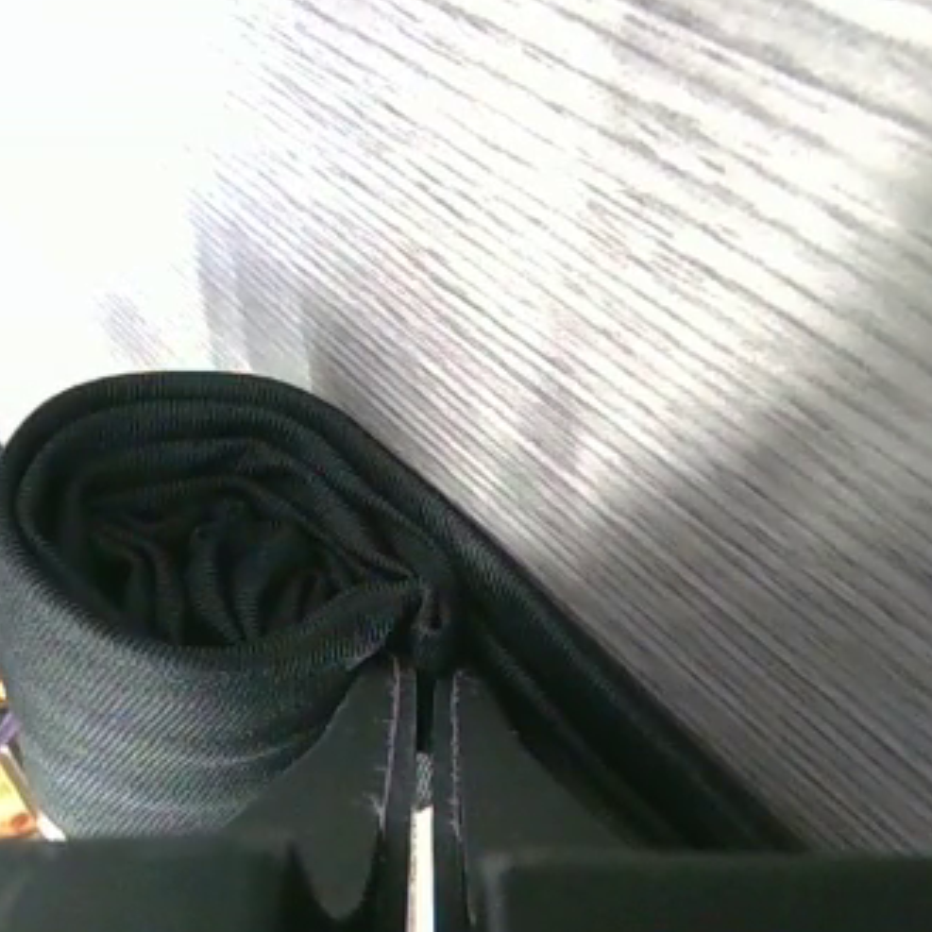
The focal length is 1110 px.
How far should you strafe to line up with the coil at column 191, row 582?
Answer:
Around 3 centimetres left.
